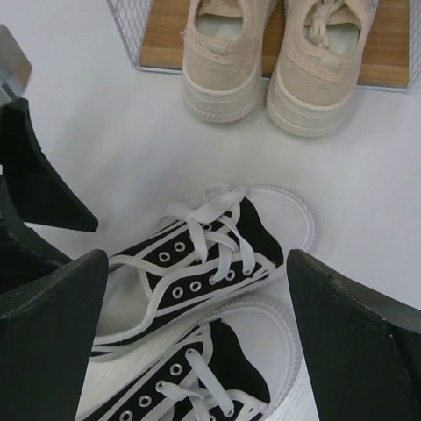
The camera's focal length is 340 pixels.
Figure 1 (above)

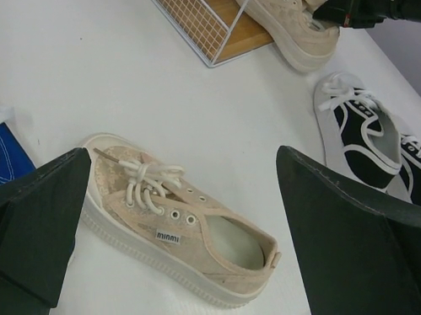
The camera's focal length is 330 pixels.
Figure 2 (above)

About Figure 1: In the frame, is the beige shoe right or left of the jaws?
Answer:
Right.
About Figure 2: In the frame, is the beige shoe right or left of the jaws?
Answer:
Left.
